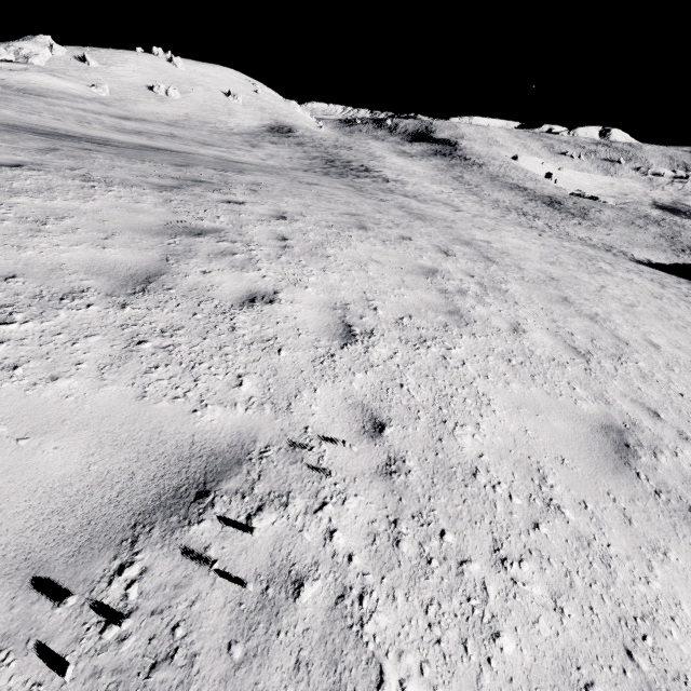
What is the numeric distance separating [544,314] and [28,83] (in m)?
105

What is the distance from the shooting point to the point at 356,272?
552 cm

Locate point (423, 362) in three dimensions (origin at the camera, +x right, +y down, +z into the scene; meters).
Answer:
(0.87, 0.19, 3.85)

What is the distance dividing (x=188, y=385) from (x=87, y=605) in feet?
4.53

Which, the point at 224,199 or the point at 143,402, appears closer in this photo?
the point at 143,402

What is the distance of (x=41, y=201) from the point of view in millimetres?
4453

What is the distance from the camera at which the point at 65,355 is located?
8.11 ft

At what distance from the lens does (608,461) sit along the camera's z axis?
3.34 metres

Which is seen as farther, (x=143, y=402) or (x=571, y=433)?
(x=571, y=433)

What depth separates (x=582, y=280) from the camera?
1196 cm

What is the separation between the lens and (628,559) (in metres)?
2.44

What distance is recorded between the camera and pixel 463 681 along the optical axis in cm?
159

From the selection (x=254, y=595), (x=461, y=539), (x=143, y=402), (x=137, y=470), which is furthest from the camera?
(x=143, y=402)

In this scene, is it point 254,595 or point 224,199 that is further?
point 224,199

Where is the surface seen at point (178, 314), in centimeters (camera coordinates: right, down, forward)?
(-157, -29, 325)

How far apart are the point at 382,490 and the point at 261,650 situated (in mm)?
1090

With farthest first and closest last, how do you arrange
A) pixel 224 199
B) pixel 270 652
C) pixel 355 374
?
pixel 224 199, pixel 355 374, pixel 270 652

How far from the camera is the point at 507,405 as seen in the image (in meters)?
3.63

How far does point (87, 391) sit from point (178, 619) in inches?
60.6

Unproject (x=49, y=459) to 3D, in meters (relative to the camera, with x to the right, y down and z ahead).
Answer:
(-1.60, 0.62, 1.87)

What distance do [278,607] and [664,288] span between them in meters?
22.6

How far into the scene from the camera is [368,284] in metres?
5.25

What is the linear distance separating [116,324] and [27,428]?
114 cm
